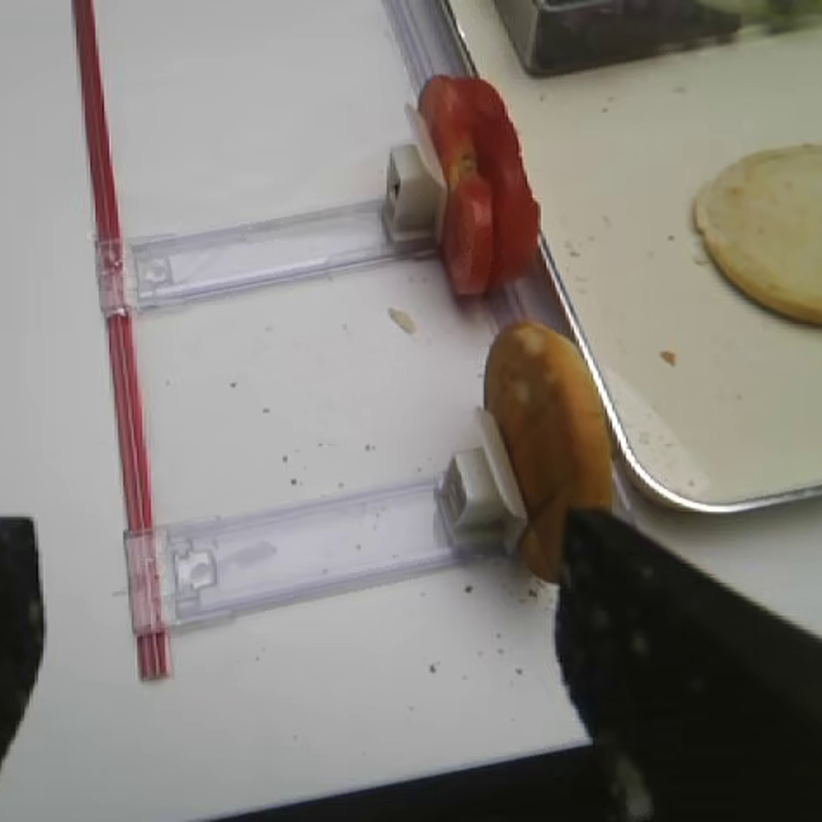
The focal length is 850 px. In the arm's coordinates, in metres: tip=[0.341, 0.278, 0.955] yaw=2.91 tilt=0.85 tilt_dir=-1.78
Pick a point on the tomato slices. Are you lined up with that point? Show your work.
Tomato slices: at (482, 182)
Going straight down, the gripper lands at: (309, 718)
Gap right in the picture ≈ 0.071 m
Gap up in the picture ≈ 0.187 m
Picture right, in the arm's axes = (cos(yaw), sin(yaw)) = (cos(2.91), sin(2.91)) = (-0.973, 0.230)
Picture up, in the arm's axes = (-sin(yaw), cos(yaw)) = (-0.230, -0.973)
Move = gap right × picture right + gap up × picture up = 0.071 × (-0.973, 0.230) + 0.187 × (-0.230, -0.973) = (-0.112, -0.166) m
New position = tip + move = (0.341, 0.278) + (-0.112, -0.166) = (0.229, 0.112) m
Length of the move = √((-0.112)² + (-0.166)²) = 0.200 m
Lined up (within 0.02 m)? 0.200 ≥ 0.02, so no
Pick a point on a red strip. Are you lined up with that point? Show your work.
Red strip: at (111, 332)
Going straight down, the gripper lands at: (309, 718)
Gap right in the picture ≈ -0.084 m
Gap up in the picture ≈ 0.159 m
Picture right, in the arm's axes = (cos(yaw), sin(yaw)) = (cos(2.91), sin(2.91)) = (-0.973, 0.230)
Picture up, in the arm's axes = (-sin(yaw), cos(yaw)) = (-0.230, -0.973)
Move = gap right × picture right + gap up × picture up = -0.084 × (-0.973, 0.230) + 0.159 × (-0.230, -0.973) = (0.045, -0.174) m
New position = tip + move = (0.341, 0.278) + (0.045, -0.174) = (0.386, 0.104) m
Length of the move = √(0.045² + (-0.174)²) = 0.180 m
Lined up (within 0.02 m)? 0.180 ≥ 0.02, so no
